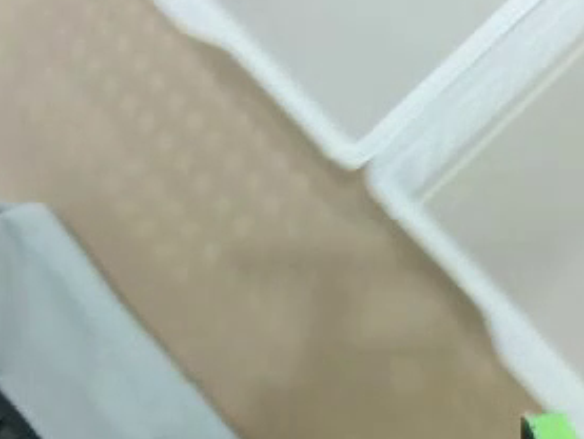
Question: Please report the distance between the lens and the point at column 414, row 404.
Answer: 11.5 in

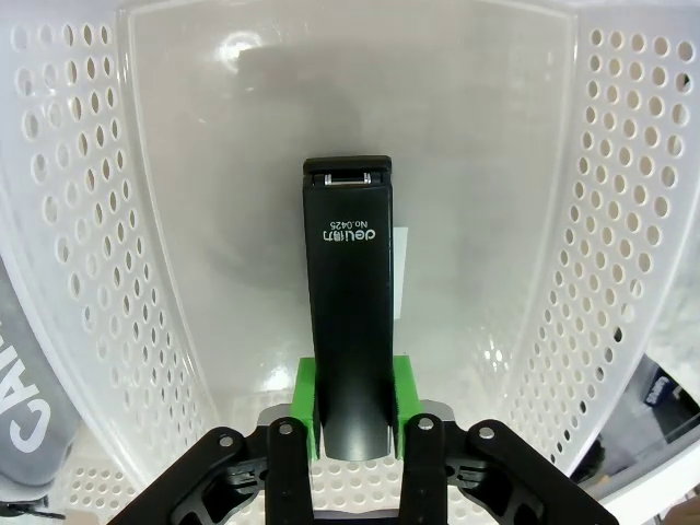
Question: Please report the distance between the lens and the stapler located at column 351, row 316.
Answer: 5.3 in

